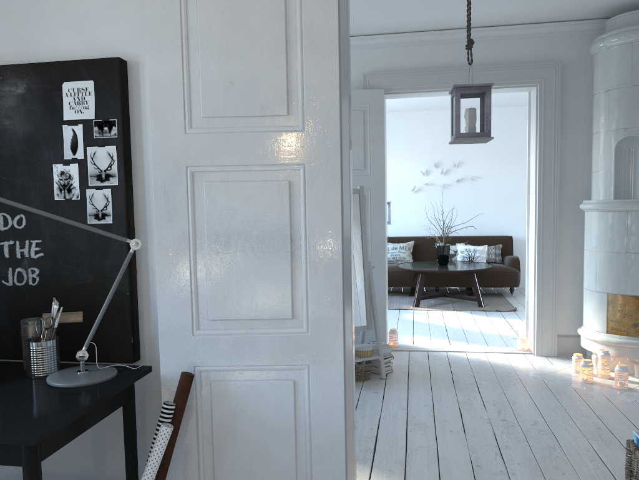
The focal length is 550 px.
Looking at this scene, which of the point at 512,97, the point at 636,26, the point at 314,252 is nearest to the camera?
the point at 314,252

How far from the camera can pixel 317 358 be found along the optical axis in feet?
6.55

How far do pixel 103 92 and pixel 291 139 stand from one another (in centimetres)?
76

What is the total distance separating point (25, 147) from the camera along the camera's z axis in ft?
7.08

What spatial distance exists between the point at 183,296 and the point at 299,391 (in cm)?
54

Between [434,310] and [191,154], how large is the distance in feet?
18.0

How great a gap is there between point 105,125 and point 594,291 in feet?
12.6

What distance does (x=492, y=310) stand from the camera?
690 centimetres

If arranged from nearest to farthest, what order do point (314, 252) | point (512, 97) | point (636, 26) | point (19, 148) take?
1. point (314, 252)
2. point (19, 148)
3. point (636, 26)
4. point (512, 97)

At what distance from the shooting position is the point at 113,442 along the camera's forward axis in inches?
89.1

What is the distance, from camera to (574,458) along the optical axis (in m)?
2.89

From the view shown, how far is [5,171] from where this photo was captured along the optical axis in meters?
2.18

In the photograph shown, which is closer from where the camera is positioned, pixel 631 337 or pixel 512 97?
pixel 631 337

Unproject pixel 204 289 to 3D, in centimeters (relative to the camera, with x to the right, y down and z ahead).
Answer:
(-41, 14, 199)

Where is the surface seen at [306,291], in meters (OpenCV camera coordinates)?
(-0.05, 0.15, 1.98)

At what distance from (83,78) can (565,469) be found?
9.31 feet

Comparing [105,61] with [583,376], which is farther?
[583,376]

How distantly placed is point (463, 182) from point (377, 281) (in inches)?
171

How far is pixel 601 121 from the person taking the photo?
14.1 ft

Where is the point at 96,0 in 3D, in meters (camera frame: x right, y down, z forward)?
(-0.86, -0.96, 2.12)

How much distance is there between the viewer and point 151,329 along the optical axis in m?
2.19

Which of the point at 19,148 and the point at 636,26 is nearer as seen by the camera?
the point at 19,148

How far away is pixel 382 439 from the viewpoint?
318cm
